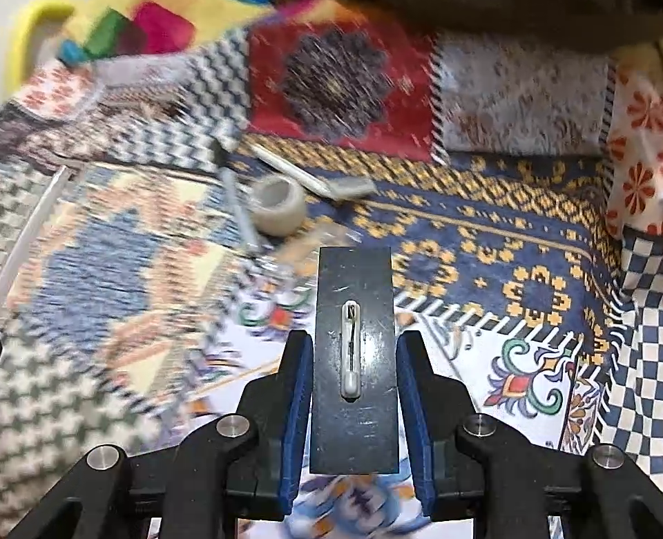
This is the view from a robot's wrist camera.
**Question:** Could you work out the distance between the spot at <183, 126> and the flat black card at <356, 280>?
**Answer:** 0.319 metres.

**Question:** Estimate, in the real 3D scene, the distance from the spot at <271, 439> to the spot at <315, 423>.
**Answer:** 0.038 metres.

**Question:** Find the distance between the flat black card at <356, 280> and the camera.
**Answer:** 0.137 metres.

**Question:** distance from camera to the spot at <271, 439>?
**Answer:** 0.079 metres.

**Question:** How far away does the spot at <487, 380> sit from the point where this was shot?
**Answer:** 0.210 metres.

